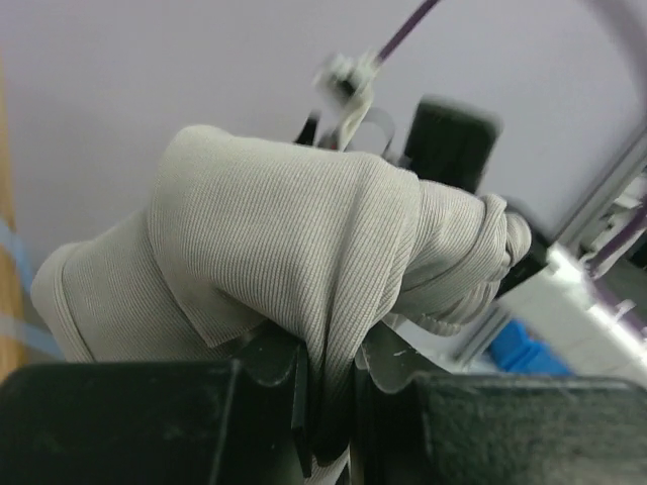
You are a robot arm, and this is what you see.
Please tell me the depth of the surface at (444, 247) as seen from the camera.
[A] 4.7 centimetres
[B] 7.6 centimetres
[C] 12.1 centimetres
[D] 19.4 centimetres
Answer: C
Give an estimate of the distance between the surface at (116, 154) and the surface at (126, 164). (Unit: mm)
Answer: 20 millimetres.
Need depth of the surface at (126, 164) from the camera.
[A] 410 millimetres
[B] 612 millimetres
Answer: B
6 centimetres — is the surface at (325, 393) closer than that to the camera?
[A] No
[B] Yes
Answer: A
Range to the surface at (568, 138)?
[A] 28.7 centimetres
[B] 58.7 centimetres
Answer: B
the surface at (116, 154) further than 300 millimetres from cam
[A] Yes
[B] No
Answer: A
